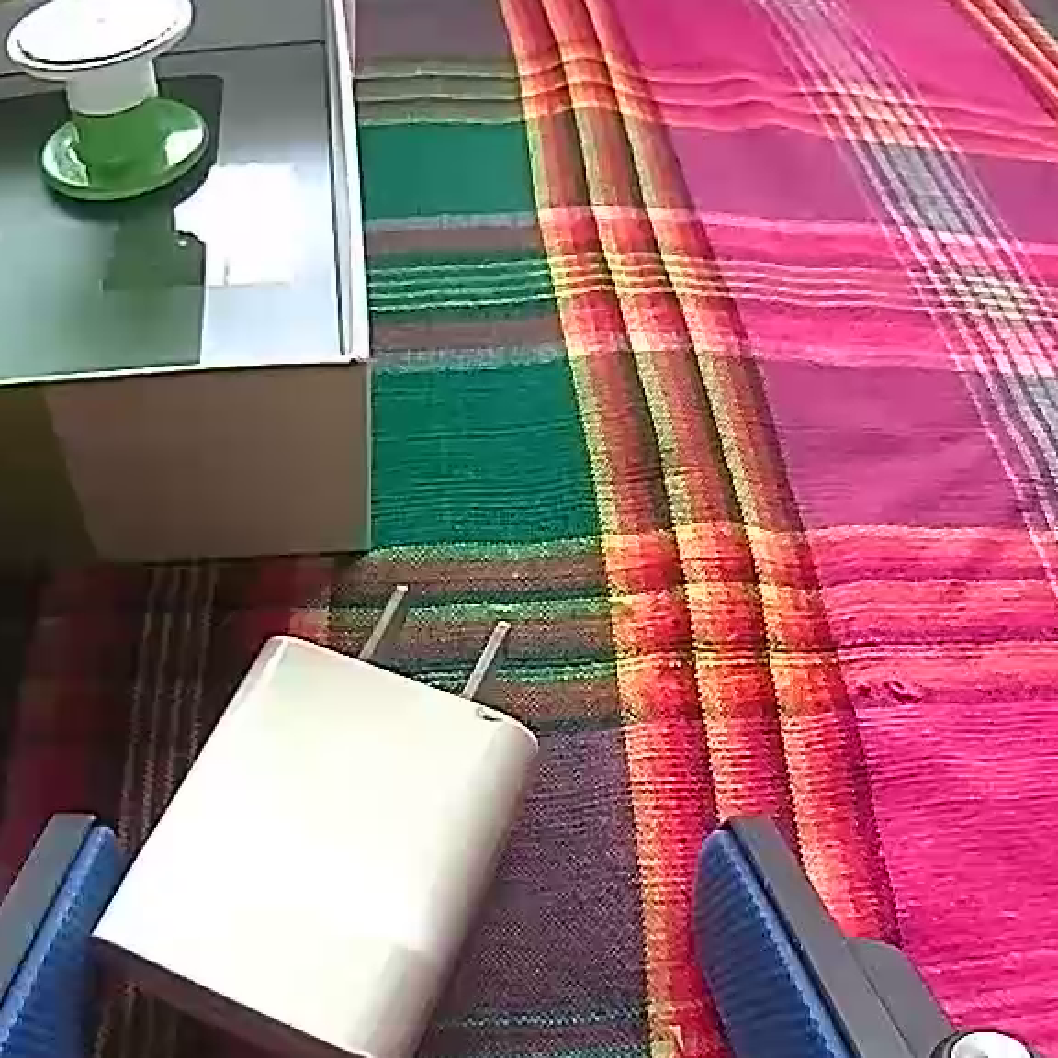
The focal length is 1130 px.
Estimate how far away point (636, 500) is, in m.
0.158
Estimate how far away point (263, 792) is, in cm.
11.2
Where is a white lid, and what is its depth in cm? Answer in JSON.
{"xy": [87, 28], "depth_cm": 18.3}
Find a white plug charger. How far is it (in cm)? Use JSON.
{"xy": [300, 899], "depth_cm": 10.4}
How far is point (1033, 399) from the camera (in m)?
0.173
